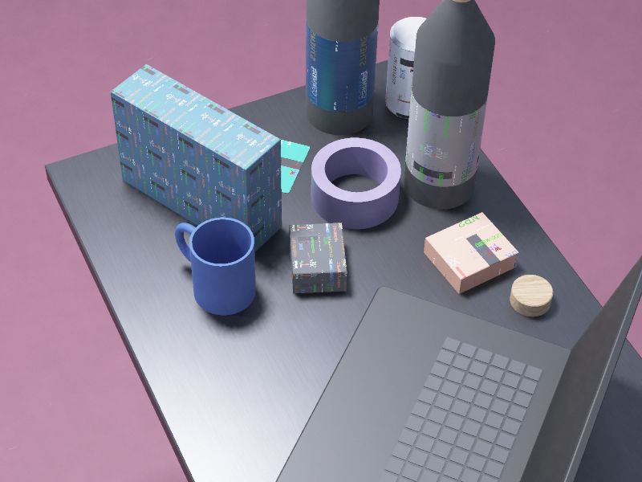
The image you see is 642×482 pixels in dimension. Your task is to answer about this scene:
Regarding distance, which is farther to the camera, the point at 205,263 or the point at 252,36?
the point at 252,36

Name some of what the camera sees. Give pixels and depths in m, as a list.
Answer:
- box (470, 252): 1.580 m
- cylinder (531, 296): 1.548 m

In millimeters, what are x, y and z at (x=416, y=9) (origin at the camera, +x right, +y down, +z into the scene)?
(217, -529, 3116)

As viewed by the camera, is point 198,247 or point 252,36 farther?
point 252,36

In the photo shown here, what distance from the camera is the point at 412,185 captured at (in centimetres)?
165.7

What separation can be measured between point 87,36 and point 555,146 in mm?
1062

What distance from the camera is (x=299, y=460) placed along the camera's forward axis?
1.410m

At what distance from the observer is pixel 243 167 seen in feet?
4.914

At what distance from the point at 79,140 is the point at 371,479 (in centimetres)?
159.2

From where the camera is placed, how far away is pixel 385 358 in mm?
1497

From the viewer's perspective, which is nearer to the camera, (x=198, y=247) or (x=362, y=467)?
(x=362, y=467)

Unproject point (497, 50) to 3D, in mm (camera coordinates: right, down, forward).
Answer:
(391, -423, 3026)

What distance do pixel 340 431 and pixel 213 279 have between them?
222 millimetres

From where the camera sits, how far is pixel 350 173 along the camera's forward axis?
1697mm

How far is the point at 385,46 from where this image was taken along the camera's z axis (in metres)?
3.028

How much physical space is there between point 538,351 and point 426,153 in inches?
10.59

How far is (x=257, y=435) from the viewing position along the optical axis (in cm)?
144.4

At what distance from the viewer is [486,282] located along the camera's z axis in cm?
158.7
